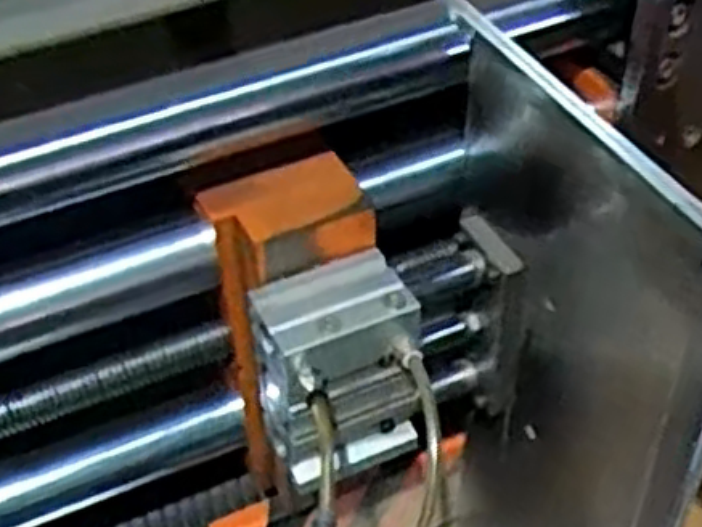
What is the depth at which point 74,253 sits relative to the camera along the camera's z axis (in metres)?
0.644

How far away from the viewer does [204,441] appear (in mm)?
795

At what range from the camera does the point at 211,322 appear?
734 mm

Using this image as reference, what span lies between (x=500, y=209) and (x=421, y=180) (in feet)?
0.194

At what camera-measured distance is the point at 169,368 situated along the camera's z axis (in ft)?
2.454

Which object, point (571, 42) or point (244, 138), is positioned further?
point (571, 42)

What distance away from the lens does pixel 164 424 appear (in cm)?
76.9

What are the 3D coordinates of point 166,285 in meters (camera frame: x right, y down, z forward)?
(-0.124, 0.014, 0.694)

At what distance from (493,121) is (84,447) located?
0.371 m

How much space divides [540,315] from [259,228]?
0.191 m

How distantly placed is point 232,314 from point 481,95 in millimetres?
220

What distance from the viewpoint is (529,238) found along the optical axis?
67.7 centimetres

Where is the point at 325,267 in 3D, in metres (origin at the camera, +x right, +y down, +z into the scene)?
(-0.017, 0.003, 0.669)

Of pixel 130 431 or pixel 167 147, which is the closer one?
pixel 167 147

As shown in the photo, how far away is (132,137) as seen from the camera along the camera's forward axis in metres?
0.609

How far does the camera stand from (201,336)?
743 millimetres

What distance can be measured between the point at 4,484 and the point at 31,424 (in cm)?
5.4

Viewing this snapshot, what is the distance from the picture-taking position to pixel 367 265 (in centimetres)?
67.3

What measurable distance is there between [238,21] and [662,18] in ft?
1.001

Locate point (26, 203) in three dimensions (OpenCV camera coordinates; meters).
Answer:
(-0.186, -0.035, 0.594)
